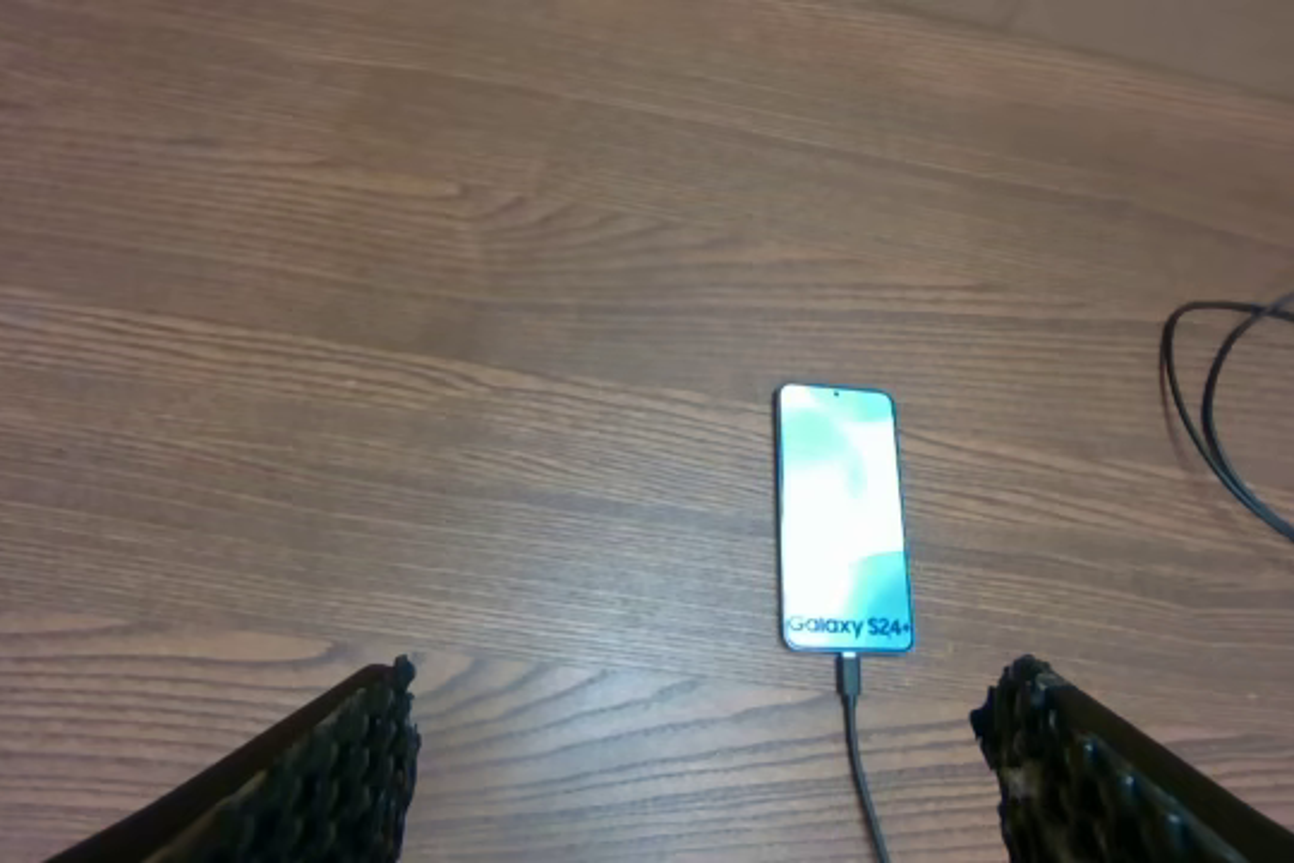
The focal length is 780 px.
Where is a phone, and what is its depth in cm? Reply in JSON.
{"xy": [844, 562], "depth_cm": 44.4}
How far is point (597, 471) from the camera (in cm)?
44.2
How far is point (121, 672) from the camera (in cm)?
36.3
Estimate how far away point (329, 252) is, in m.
0.458
